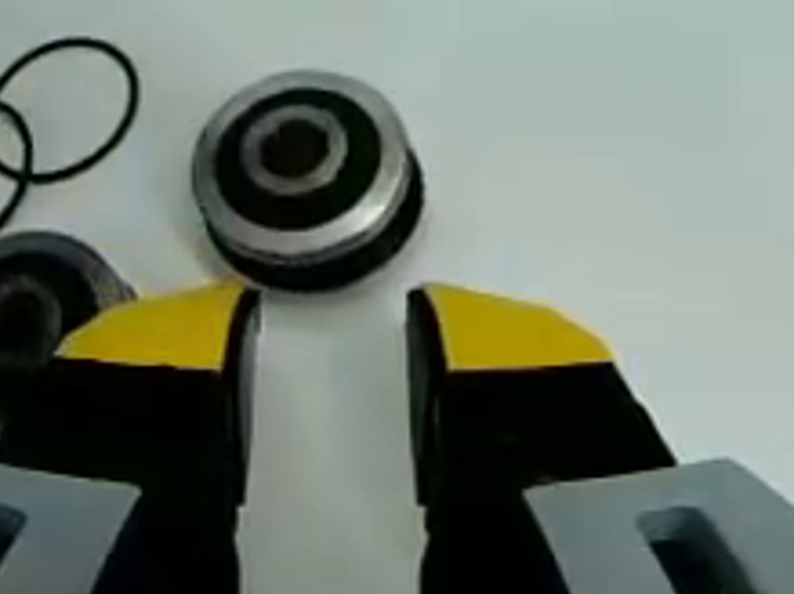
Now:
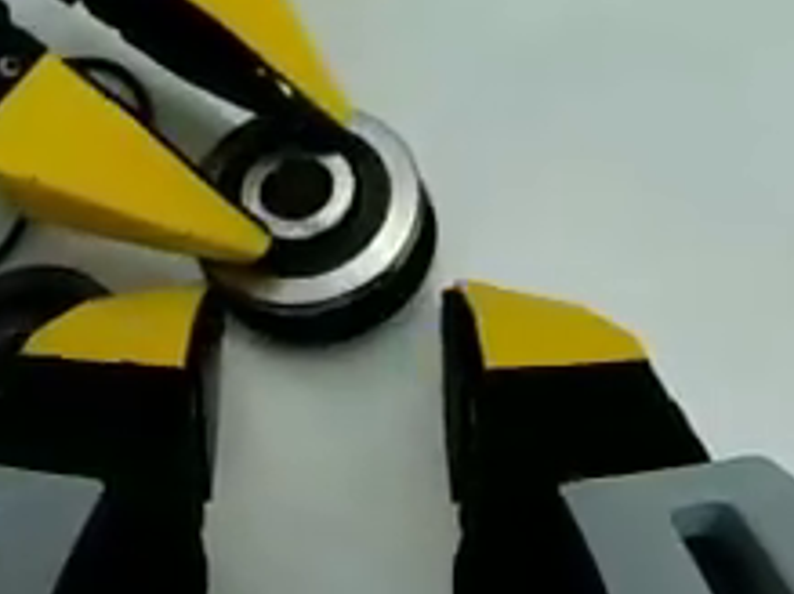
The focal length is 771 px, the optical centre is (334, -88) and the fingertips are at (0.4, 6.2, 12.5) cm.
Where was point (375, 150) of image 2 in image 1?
[362, 118]
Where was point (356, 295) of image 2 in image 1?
[343, 250]
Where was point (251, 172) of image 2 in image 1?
[251, 132]
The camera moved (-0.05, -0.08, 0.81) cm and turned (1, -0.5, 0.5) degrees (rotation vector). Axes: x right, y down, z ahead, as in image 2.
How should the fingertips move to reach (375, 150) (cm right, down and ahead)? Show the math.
Same point in image 1: (362, 118)
Lens distortion: too large to triangulate
Estimated depth ≈ 13.1 cm
Right of the camera ≈ 0.7 cm
Down from the camera ≈ 4.2 cm
Offset = (right, down, depth) − fingertips = (0.7, 4.2, 13.1) − (0.4, 6.2, 12.5) = (0.3, -2.0, 0.6) cm
Between the fingers? no
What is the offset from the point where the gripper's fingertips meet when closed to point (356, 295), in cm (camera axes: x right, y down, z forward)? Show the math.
Same point in image 1: (343, 250)
Lens distortion: too large to triangulate
Estimated depth ≈ 11.6 cm
Right of the camera ≈ 0.4 cm
Down from the camera ≈ 6.3 cm
Offset = (right, down, depth) − fingertips = (0.4, 6.3, 11.6) − (0.4, 6.2, 12.5) = (0.0, 0.1, -0.9) cm
Between the fingers? yes
